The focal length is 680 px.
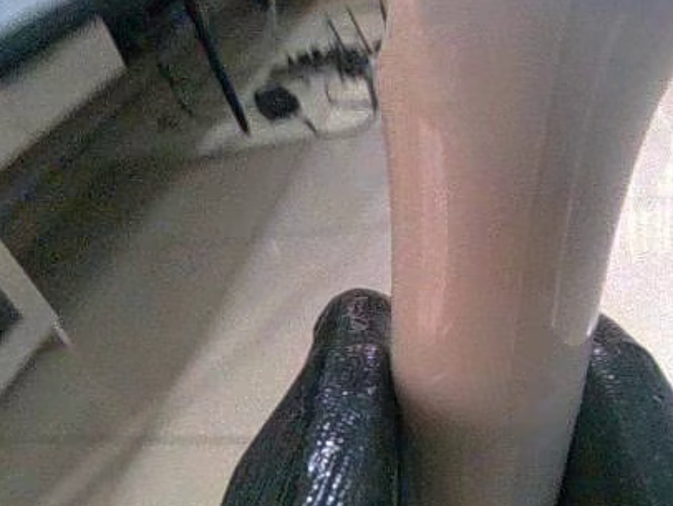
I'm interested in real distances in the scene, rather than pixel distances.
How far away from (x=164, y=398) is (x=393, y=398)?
1071 mm

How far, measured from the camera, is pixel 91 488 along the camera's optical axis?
3.212 feet

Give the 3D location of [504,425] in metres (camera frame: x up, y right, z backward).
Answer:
(-0.017, 0.016, -0.064)

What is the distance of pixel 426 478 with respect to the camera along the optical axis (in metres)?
0.07

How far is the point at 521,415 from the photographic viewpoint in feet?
0.21

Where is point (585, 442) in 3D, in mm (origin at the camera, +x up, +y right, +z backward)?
(-20, 26, -68)

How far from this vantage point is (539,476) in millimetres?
71

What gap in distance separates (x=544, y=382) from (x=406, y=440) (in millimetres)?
15

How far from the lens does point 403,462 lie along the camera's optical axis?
0.224ft

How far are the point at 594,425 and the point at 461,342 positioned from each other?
2.0cm

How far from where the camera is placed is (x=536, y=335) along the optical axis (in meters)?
0.06

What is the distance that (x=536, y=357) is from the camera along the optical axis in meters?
0.06

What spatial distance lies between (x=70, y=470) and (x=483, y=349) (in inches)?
42.72

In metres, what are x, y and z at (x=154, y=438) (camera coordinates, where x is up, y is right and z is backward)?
(-0.274, -0.264, -1.016)

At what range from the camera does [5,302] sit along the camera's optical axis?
121.0 centimetres

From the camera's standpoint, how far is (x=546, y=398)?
2.53 inches
